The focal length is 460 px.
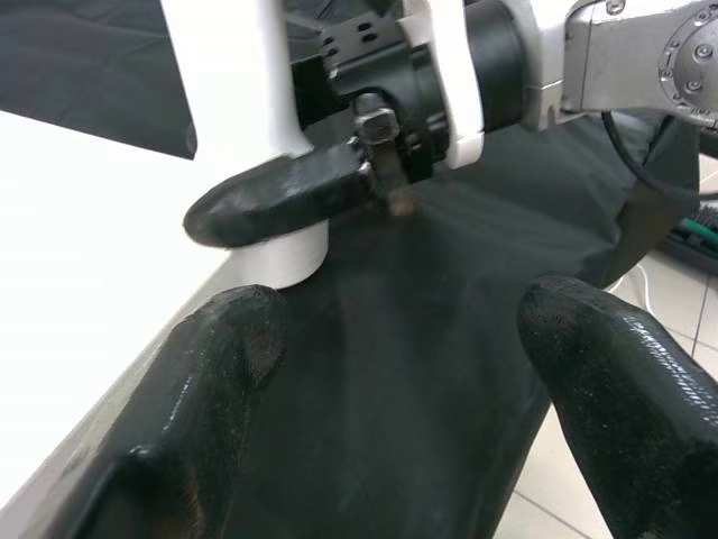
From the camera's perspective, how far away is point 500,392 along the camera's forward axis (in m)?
0.194

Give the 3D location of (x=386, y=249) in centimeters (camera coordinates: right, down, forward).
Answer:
(1.3, -0.9, 24.2)

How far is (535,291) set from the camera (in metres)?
0.099

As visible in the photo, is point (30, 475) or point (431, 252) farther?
point (431, 252)

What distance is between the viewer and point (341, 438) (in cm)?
17.7

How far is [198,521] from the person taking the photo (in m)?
0.060

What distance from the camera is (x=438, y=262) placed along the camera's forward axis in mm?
239

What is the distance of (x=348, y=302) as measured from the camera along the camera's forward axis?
21.9 centimetres

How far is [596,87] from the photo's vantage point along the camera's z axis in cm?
15.8

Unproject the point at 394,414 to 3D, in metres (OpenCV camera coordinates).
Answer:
(0.014, 0.060, 0.185)

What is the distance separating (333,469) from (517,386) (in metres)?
0.086

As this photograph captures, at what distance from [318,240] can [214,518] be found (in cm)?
14.4

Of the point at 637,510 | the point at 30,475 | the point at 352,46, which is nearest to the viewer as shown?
the point at 637,510

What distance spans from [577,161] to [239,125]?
0.235m

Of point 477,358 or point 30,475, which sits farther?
point 477,358

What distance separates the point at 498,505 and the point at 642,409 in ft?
0.429

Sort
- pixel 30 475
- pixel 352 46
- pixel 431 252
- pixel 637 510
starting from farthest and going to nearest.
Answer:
pixel 431 252 → pixel 352 46 → pixel 30 475 → pixel 637 510

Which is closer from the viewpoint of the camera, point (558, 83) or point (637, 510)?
point (637, 510)

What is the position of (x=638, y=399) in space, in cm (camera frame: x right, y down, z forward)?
(3.9, 1.9, 6.3)

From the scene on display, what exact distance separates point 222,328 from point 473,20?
0.135 meters

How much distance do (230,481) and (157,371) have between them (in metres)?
0.020

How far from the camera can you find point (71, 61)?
31.4 centimetres

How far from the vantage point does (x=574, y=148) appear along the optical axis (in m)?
0.306
